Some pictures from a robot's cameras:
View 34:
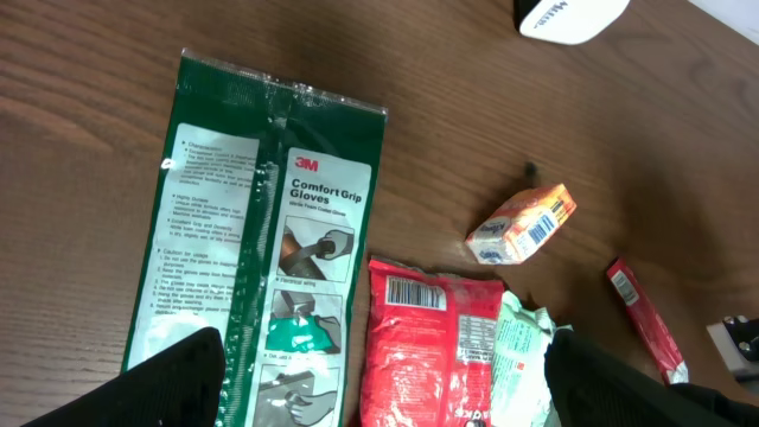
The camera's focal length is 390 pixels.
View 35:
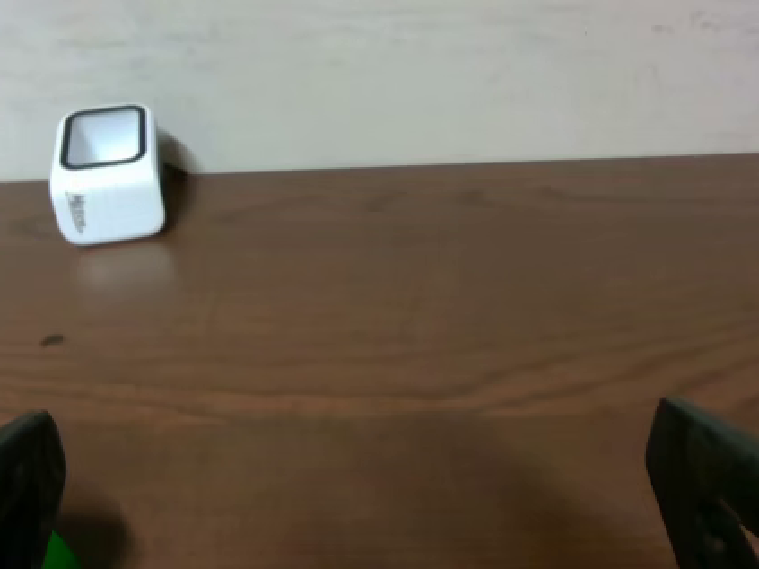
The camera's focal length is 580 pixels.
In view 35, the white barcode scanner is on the left.
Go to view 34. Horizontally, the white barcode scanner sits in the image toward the right.
